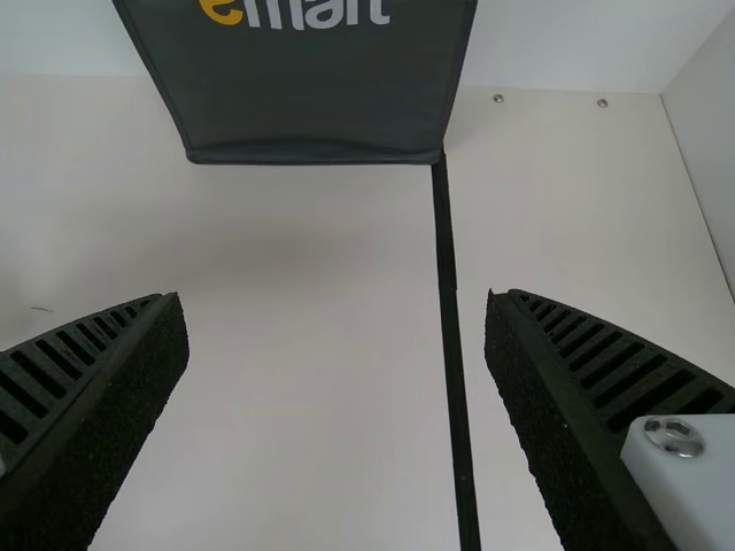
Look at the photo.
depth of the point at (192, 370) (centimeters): 42.2
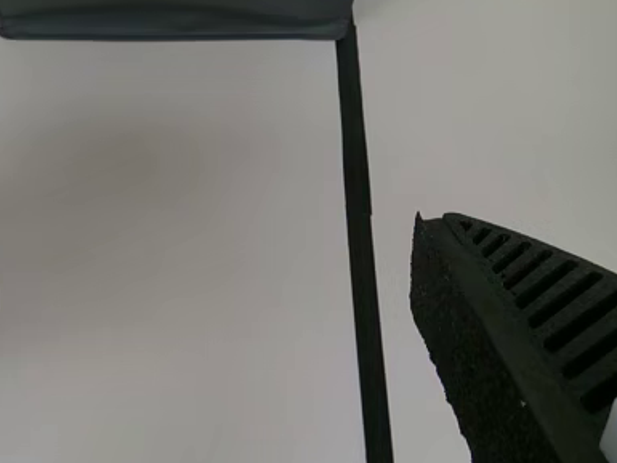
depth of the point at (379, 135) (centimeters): 50.2
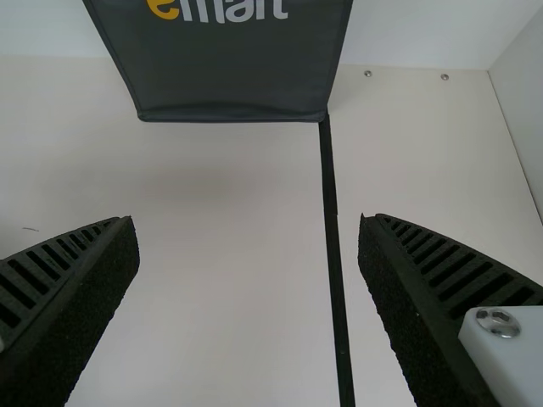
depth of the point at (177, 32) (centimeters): 37.6
